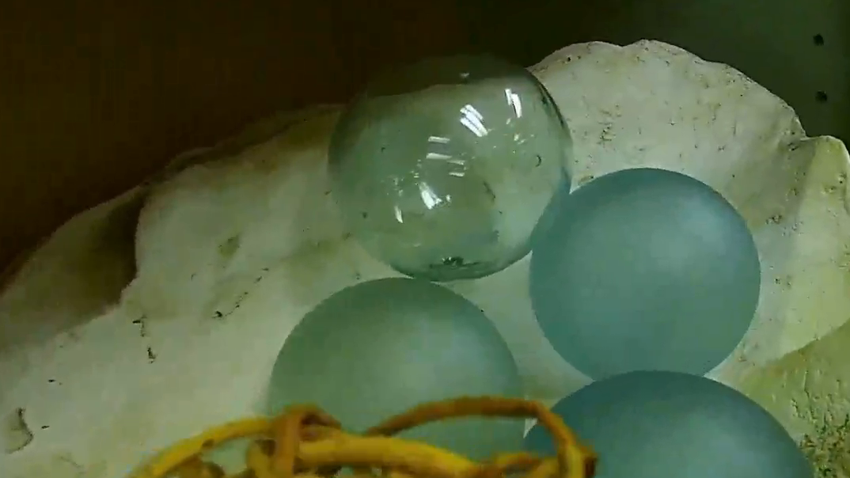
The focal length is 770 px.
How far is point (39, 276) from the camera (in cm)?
31.7
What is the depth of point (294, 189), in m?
0.35
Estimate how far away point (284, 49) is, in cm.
46.6
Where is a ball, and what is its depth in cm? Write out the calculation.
Pixel: (645, 267)
Edge pixels: (530, 277), (759, 267)
Span in the image = sqrt((759 - 530)^2 + (277 - 267)^2) = 229 px
Real span ≈ 9.2 cm
Depth = focal length * real span / span in the image = 770 * 9.2 / 229 = 30.9 cm
